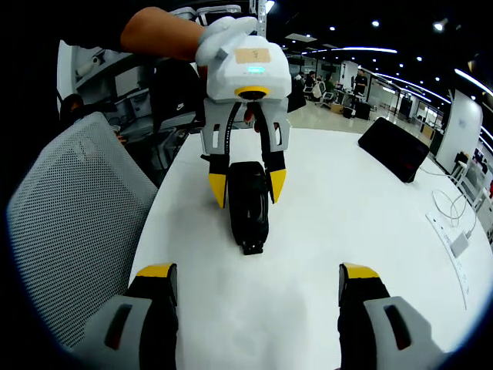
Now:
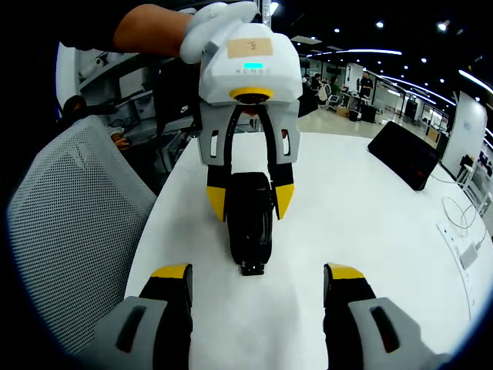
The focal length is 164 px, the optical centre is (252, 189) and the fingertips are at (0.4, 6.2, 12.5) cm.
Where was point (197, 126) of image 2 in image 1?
[199, 122]
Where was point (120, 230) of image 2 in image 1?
[123, 223]
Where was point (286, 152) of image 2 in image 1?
[278, 142]
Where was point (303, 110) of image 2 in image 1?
[292, 106]
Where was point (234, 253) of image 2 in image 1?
[235, 233]
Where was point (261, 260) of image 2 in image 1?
[260, 238]
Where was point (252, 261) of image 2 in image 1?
[252, 240]
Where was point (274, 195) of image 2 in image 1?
[269, 180]
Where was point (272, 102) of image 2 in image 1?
[266, 100]
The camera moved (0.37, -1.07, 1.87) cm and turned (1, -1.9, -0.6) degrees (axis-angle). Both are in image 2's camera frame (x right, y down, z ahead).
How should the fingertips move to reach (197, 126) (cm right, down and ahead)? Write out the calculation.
Same point in image 1: (199, 122)
Lens distortion: too large to triangulate
Depth ≈ 14.2 cm
Right of the camera ≈ -5.2 cm
Down from the camera ≈ -5.9 cm
From the fingertips = (right, down, depth) - fingertips = (-5.2, -5.9, 14.2) - (0.4, 6.2, 12.5) = (-5.6, -12.1, 1.7) cm
Would closing now pinch that exact spot? no
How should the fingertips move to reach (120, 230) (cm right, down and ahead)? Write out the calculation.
Same point in image 1: (123, 223)
Lens distortion: too large to triangulate
Depth ≈ 19.0 cm
Right of the camera ≈ -20.8 cm
Down from the camera ≈ 6.6 cm
From the fingertips = (right, down, depth) - fingertips = (-20.8, 6.6, 19.0) - (0.4, 6.2, 12.5) = (-21.2, 0.4, 6.5) cm
Would closing now pinch that exact spot? no
